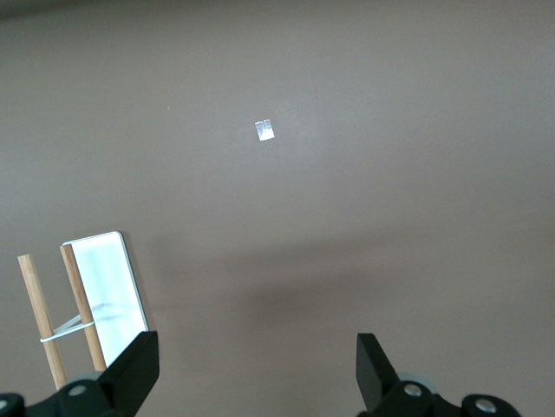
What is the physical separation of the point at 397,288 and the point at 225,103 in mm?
416

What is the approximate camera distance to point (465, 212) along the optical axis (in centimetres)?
54.5

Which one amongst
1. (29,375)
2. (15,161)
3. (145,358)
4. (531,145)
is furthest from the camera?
(29,375)

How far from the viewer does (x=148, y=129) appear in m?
0.550

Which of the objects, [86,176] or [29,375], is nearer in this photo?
[86,176]

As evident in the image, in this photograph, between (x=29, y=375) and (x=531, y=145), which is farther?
(x=29, y=375)

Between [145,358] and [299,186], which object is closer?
[145,358]

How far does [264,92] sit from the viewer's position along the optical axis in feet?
1.759

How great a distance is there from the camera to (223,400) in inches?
23.53

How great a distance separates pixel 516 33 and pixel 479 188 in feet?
0.788

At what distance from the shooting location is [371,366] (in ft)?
0.402

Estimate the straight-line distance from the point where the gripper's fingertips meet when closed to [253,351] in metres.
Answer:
0.459

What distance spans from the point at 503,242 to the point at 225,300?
0.473m

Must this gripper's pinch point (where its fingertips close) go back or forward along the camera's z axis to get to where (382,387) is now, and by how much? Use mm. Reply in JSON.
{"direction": "back", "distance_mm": 51}

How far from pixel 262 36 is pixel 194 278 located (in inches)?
16.11

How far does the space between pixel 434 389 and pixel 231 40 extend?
2.221 ft

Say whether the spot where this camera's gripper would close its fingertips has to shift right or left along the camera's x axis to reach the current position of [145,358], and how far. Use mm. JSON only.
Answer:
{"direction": "left", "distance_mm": 45}

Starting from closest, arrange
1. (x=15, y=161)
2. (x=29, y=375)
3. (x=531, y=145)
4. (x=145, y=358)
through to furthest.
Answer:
1. (x=145, y=358)
2. (x=531, y=145)
3. (x=15, y=161)
4. (x=29, y=375)

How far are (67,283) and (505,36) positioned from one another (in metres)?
0.824

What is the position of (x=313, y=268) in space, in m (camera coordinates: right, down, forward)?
(0.056, 0.095, 0.565)

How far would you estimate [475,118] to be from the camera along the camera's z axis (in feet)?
1.733

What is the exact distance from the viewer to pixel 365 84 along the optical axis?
0.529 m

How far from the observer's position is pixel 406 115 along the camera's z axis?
1.745 feet

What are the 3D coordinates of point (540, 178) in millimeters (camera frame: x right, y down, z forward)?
(418, -54, 535)

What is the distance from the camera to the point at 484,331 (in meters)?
0.566

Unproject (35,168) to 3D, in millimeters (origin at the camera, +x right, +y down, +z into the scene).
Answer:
(-415, -73, 564)

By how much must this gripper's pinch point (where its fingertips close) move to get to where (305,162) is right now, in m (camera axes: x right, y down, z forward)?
(0.052, -0.142, 0.382)
